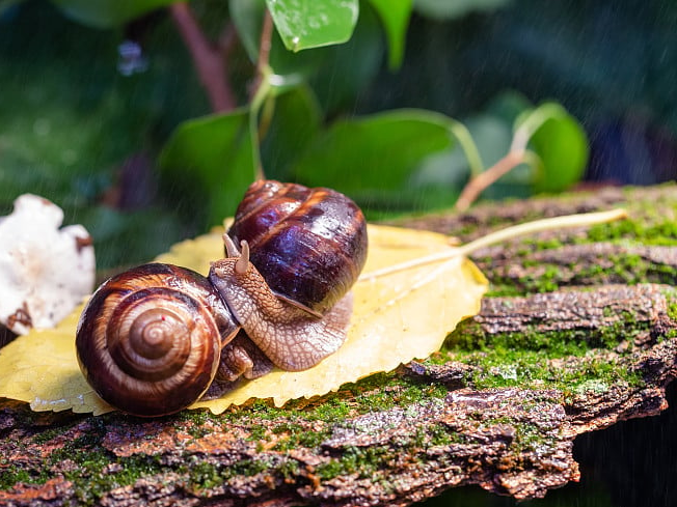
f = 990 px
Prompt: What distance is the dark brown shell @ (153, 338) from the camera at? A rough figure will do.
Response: ~23 cm

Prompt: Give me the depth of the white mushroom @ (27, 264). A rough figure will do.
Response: ~29 cm

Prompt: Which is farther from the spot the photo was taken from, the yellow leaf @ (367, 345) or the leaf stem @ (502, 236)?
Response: the leaf stem

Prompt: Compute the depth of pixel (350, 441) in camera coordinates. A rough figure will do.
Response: ~23 cm

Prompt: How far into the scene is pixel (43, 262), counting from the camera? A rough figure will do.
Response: ~29 cm

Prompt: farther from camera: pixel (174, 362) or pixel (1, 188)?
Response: pixel (1, 188)

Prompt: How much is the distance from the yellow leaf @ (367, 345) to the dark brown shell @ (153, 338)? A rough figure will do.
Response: ~6 cm

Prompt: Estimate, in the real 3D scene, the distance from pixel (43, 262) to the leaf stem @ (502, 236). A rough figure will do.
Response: ~14 cm

